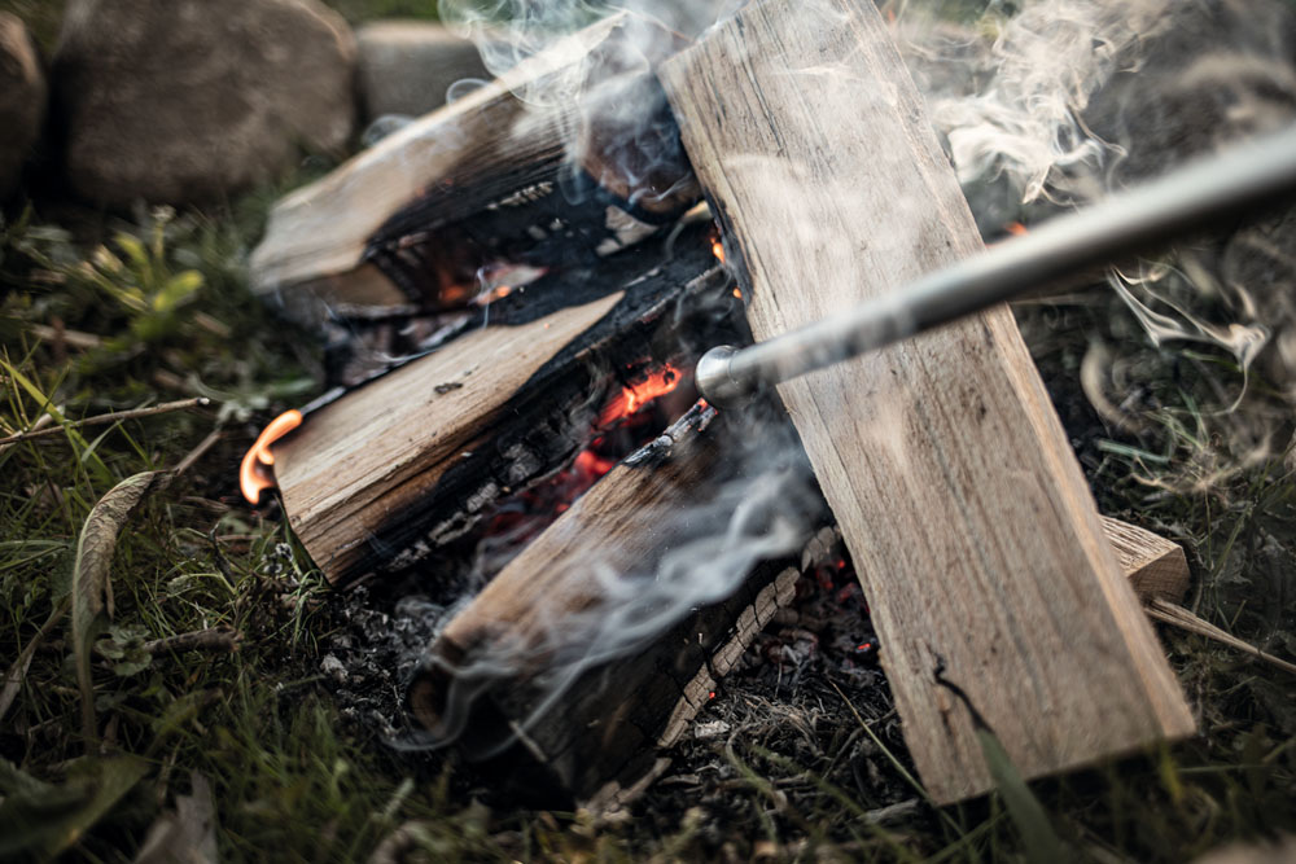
- Find the depth of the split firewood log at [493, 181]. Reply in plain English.
- Looks like 37.7 centimeters.
- Distance to the charred log at [493, 407] exceeds distance to pixel [896, 258] by how much? Reply in plain English.
- My estimate is 4.3 centimeters.
- Of the dry leaf at [99, 578] and pixel [519, 733], which is a longer way from the camera? Reply in plain English.
- The dry leaf at [99, 578], it's more distant.
- How far apart are the charred log at [493, 407] and the dry leaf at [99, 578] in real space, point to point? Reply in plain English.
- roughly 15.2 centimeters
